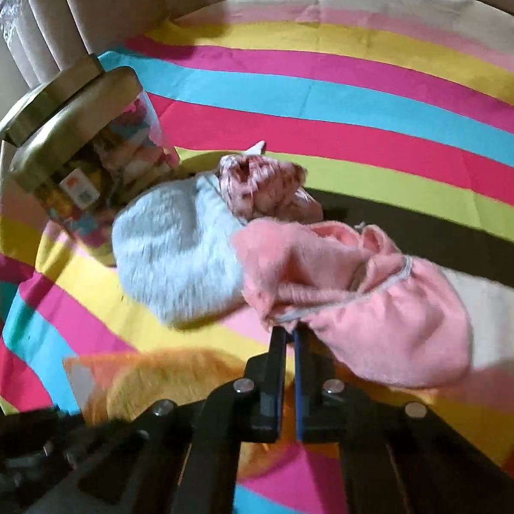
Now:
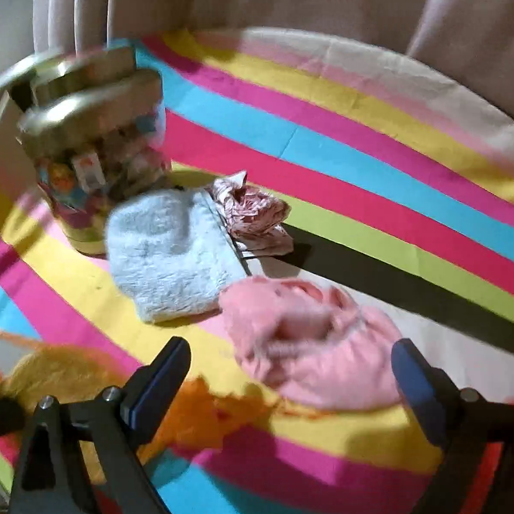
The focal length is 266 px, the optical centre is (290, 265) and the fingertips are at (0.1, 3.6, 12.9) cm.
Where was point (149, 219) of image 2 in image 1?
[148, 219]
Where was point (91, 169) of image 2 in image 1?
[79, 185]
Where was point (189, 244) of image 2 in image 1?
[198, 236]
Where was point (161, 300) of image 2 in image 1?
[173, 304]
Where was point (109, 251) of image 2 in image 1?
[117, 262]
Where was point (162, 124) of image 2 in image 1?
[154, 118]
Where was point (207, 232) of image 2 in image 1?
[216, 218]
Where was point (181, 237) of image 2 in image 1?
[188, 231]
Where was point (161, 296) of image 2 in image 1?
[173, 300]
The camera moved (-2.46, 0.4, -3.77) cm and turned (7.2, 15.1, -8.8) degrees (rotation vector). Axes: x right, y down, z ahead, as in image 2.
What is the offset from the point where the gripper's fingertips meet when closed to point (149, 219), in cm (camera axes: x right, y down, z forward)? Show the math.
In image 1: (148, 219)
Lens distortion: large, but it mostly cancels out here
Without the rotation = (148, 219) rotated by (-7.2, -15.1, 8.8) degrees = (54, 216)
Shift in x = 54 - 149 = -95 px
Pixels from centre = 54 - 290 = -236 px
Depth = (focal length · move right - pixels from centre · move ahead) / shift = (266 · (-2.46) - (-236) · (-3.77)) / (-95) = (-654.36 - 889.72) / (-95) = -1544.08 / (-95) = 16.3 cm
Right of the camera ≈ -9.8 cm
Down from the camera ≈ -3.1 cm
Offset = (right, down, depth) - fingertips = (-9.8, -3.1, 16.3) - (0.1, 3.6, 12.9) = (-9.9, -6.7, 3.4) cm
If I closed now, would that point be between the fingertips? no
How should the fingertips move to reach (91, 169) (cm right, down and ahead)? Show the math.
In image 1: (79, 185)
Lens distortion: too large to triangulate
Depth ≈ 13.5 cm
Right of the camera ≈ -13.6 cm
Down from the camera ≈ -6.6 cm
Offset = (right, down, depth) - fingertips = (-13.6, -6.6, 13.5) - (0.1, 3.6, 12.9) = (-13.7, -10.2, 0.6) cm
If I closed now, would that point be between the fingertips? no
